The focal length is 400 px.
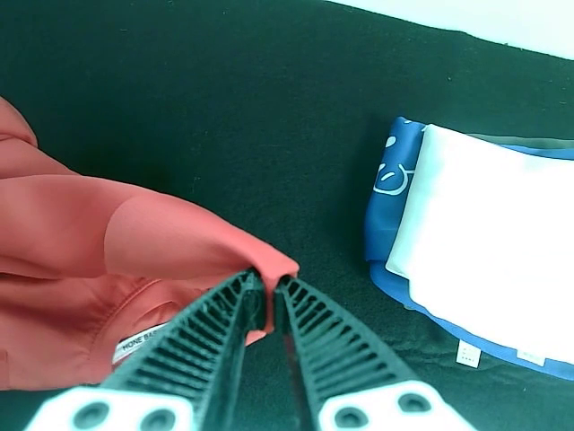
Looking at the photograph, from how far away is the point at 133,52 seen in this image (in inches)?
13.42

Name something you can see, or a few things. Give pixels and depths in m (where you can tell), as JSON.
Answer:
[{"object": "folded blue shirt", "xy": [381, 225], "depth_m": 0.275}, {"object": "folded white shirt", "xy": [502, 243], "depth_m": 0.245}, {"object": "red shirt", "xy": [108, 260]}, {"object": "black table", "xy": [225, 100], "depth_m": 0.335}]

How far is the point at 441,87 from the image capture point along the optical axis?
0.34 m

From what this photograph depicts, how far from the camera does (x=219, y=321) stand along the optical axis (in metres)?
0.11

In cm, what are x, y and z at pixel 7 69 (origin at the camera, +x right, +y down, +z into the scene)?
(-24.0, -12.1, 33.4)

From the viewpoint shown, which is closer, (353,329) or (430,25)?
(353,329)

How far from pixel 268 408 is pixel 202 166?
186 millimetres

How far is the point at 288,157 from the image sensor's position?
12.86 inches

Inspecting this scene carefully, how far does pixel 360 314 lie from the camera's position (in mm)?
301

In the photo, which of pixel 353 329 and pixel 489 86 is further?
pixel 489 86

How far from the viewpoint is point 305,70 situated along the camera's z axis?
344mm

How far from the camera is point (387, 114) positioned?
338mm

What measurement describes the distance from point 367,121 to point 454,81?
85 mm

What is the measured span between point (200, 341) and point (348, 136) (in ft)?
0.87

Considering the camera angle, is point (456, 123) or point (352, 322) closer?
point (352, 322)

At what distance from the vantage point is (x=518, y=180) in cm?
25.8

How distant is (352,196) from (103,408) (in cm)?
26.4

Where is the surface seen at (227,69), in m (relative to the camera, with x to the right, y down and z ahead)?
(-0.059, -0.123, 0.341)
